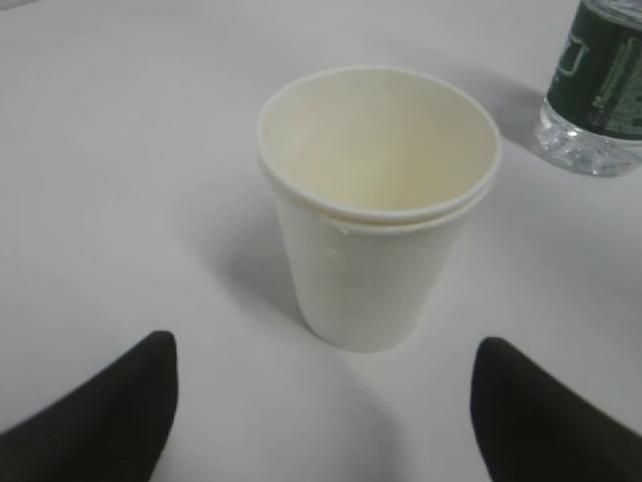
Input: depth of the spot at (204, 261)
Report lengths in inches. A rough figure will do. Digits only.
Output: 8
Input: For the spot at (276, 364) and the spot at (329, 232), which is farther from the camera?
Output: spot at (276, 364)
Input: Could you figure out which of the spot at (639, 185) and the spot at (45, 450) is farther away?
Output: spot at (639, 185)
Input: What distance is there between the spot at (276, 364) and the spot at (639, 185) in inches? A rough figure will do. Digits only.
Output: 8
Input: What is the distance between the camera and the spot at (51, 176) in inches? A rough figure will do. Digits only.
Output: 10
Input: Give me the depth of the spot at (640, 111). Report lengths in inches. A rough figure will do. Digits only.
Output: 9
Input: How far from the spot at (329, 232) is the spot at (51, 176) in inches? A rough figure will do. Digits only.
Output: 7
